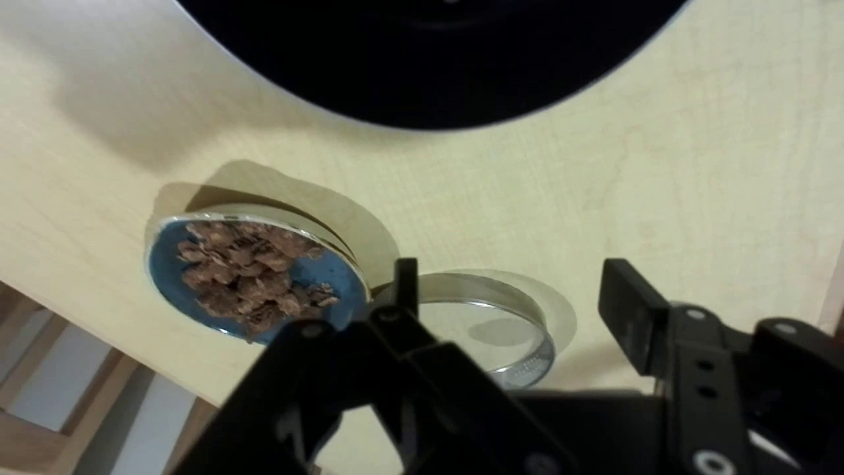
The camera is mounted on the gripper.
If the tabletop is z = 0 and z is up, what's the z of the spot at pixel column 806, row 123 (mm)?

~0 mm

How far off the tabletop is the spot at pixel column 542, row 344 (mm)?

~20 mm

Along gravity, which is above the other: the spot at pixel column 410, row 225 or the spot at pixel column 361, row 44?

The spot at pixel column 361, row 44

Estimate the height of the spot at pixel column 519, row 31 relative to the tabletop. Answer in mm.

~39 mm

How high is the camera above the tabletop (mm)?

~265 mm

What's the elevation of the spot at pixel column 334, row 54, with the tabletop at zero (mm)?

~55 mm

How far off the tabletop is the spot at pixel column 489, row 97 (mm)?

~80 mm

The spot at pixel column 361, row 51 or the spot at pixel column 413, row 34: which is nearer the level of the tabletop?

The spot at pixel column 413, row 34

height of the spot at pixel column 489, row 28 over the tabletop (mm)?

~26 mm

